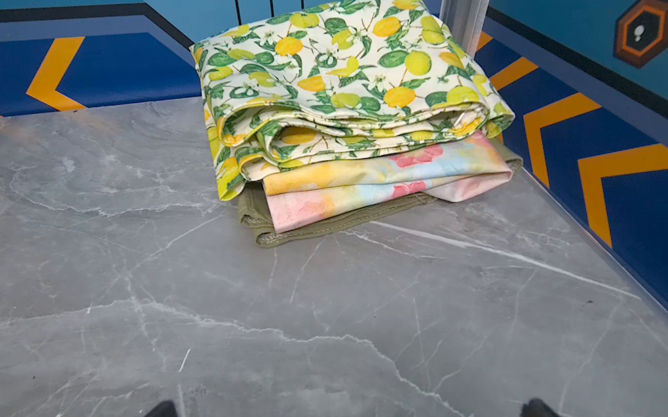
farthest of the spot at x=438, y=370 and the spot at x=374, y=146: The spot at x=374, y=146.
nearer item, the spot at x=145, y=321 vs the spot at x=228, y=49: The spot at x=145, y=321.
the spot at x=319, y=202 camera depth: 8.9 inches.
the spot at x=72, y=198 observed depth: 10.9 inches.
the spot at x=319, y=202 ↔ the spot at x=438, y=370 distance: 4.6 inches.
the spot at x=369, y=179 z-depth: 9.0 inches.
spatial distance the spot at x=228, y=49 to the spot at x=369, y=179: 6.4 inches.
